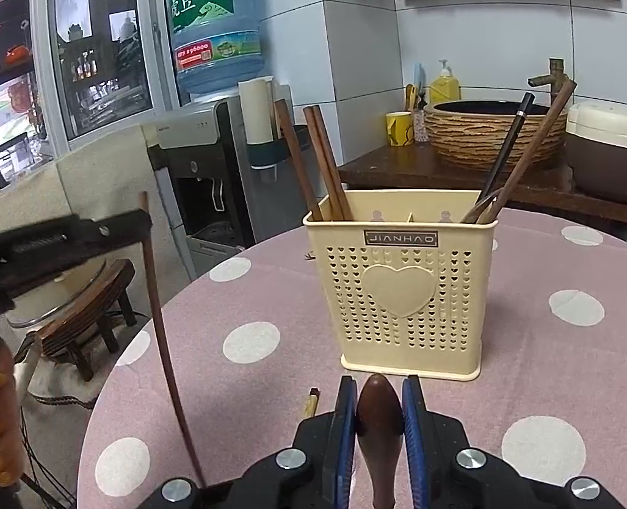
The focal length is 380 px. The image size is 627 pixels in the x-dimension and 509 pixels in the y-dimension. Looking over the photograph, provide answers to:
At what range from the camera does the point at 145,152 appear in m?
1.09

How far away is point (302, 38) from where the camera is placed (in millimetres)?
952

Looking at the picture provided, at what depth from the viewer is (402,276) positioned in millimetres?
276

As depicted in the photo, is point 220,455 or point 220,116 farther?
point 220,116

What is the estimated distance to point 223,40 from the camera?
88.0 cm

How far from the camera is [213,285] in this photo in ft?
1.84

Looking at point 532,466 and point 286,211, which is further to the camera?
point 286,211

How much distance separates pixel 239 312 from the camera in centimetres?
48.2

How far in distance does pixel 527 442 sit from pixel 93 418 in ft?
1.46

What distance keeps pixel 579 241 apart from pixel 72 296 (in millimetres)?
900

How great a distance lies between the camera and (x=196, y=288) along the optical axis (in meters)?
0.56

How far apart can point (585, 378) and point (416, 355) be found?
16.6 cm

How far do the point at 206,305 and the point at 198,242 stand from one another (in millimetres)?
733

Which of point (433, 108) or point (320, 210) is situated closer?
point (320, 210)

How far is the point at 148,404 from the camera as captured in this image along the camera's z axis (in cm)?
36.0

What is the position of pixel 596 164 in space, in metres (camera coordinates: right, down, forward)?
(0.536, -0.194, 0.563)

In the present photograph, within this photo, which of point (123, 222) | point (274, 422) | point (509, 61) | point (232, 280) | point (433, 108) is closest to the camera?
point (123, 222)

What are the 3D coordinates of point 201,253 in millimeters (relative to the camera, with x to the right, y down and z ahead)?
(-374, -8, 1217)

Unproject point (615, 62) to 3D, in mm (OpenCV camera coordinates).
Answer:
(849, -616, 736)

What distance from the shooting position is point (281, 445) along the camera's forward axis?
0.29m

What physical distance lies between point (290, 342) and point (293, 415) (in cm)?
10.5

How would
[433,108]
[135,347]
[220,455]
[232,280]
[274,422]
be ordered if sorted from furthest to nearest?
[433,108] > [232,280] > [135,347] > [274,422] > [220,455]

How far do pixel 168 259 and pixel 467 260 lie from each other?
3.753 ft
